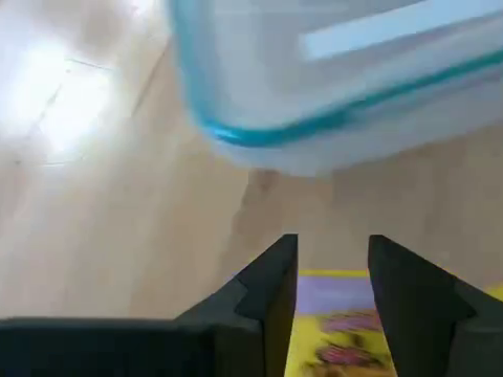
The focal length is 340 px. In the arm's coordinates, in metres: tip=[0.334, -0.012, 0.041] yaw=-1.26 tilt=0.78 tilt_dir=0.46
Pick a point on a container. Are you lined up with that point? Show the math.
Container: pixel (384, 72)
Going straight down, the gripper lands at: (340, 279)
Gap right in the picture ≈ 0.030 m
Gap up in the picture ≈ 0.114 m
Picture right, in the arm's axes = (cos(yaw), sin(yaw)) = (cos(-1.26), sin(-1.26)) = (0.306, -0.952)
Picture up, in the arm's axes = (-sin(yaw), cos(yaw)) = (0.952, 0.306)
Move = gap right * picture right + gap up * picture up = 0.030 * (0.306, -0.952) + 0.114 * (0.952, 0.306) = (0.118, 0.006) m
Goal = tip + move = (0.334, -0.012) + (0.118, 0.006) = (0.452, -0.006) m
Distance to move = sqrt(0.118^2 + 0.006^2) = 0.118 m
Lined up (within 0.02 m)? 0.118 >= 0.02, so no
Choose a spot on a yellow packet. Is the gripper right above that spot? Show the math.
Yellow packet: pixel (329, 325)
Going straight down, the gripper lands at: (340, 279)
Gap right in the picture ≈ -0.006 m
Gap up in the picture ≈ -0.020 m
Picture right, in the arm's axes = (cos(yaw), sin(yaw)) = (cos(-1.26), sin(-1.26)) = (0.306, -0.952)
Picture up, in the arm's axes = (-sin(yaw), cos(yaw)) = (0.952, 0.306)
Move = gap right * picture right + gap up * picture up = -0.006 * (0.306, -0.952) + (-0.020) * (0.952, 0.306) = (-0.021, 0.000) m
Goal = tip + move = (0.334, -0.012) + (-0.021, 0.000) = (0.313, -0.012) m
Distance to move = sqrt((-0.021)^2 + 0.000^2) = 0.021 m
Lined up (within 0.02 m)? 0.021 >= 0.02, so no
